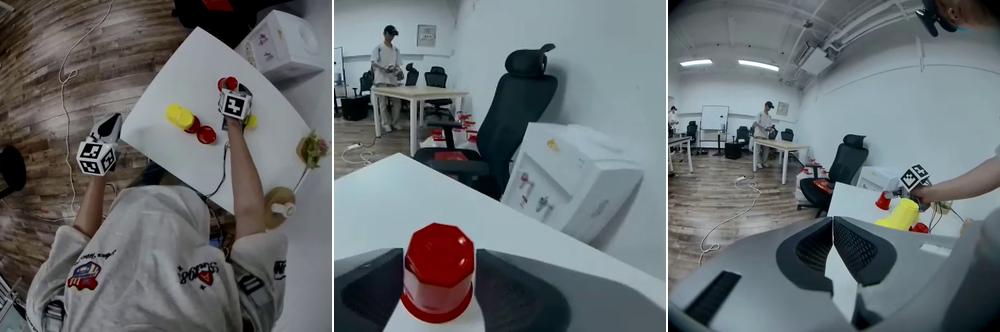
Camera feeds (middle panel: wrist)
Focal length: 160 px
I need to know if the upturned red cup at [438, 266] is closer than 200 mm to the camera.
yep

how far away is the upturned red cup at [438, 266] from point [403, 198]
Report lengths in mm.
~176 mm

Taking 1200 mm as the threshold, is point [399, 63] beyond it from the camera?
yep

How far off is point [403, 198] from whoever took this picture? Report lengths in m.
~0.217 m

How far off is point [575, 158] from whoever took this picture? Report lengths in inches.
~15.9 in

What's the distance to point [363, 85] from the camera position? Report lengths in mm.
~2678 mm

